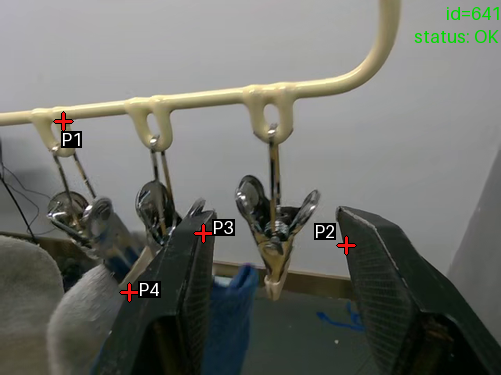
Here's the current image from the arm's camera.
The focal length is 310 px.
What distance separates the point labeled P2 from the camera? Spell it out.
Ten centimetres.
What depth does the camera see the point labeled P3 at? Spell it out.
Eight centimetres.
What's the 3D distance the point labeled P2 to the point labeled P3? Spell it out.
Five centimetres.
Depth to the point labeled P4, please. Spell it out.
Seven centimetres.
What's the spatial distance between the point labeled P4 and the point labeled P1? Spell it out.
Fifteen centimetres.
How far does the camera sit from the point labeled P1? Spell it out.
Eighteen centimetres.
